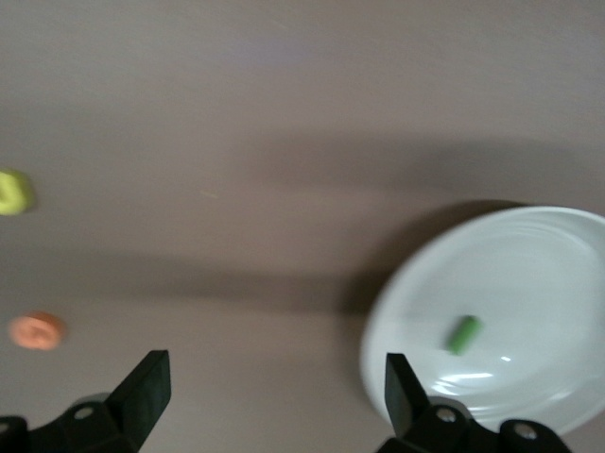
When you look at this photo, can you tell me which of the two, pixel (x=330, y=408) or pixel (x=349, y=210), is positioned farther away from the camera that took it? Tell me briefly.
Pixel (x=330, y=408) is farther.
Pixel (x=215, y=325) to the beige plate at (x=529, y=311), how far? Tell me briefly.
~22.7 cm
Give me the depth of pixel (x=119, y=203). Tell me briefly.
It's 22.5 cm away.
How much distance lies between pixel (x=349, y=210) and pixel (x=147, y=335), point to point? Tell me briefly.
~16.7 cm
How far does the camera sit from the beige plate at (x=529, y=311)? Tell me briefly.
Around 26.3 cm.
How far away does pixel (x=147, y=335) sit from the point where this was shot? Tell me briefly.
I'd say 25.9 cm.
In the actual world, pixel (x=330, y=408) is how far from pixel (x=264, y=42)? Tell me briefly.
Roughly 26.5 cm in a straight line.
